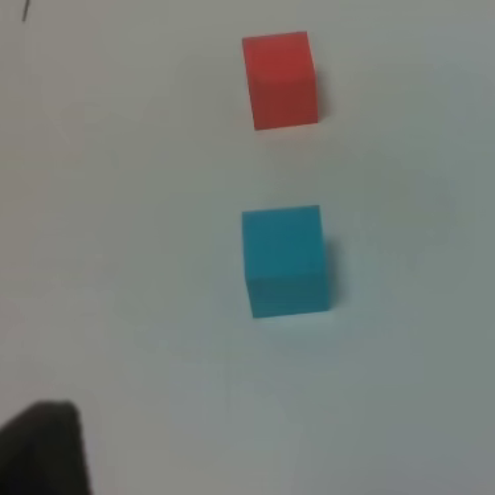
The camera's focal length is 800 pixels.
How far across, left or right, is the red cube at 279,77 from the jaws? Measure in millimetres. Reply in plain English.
Around 28 mm to the left.
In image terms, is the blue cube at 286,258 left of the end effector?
Yes.
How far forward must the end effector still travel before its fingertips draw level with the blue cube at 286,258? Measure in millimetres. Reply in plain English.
263 mm more.
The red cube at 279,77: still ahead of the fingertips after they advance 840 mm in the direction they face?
No.
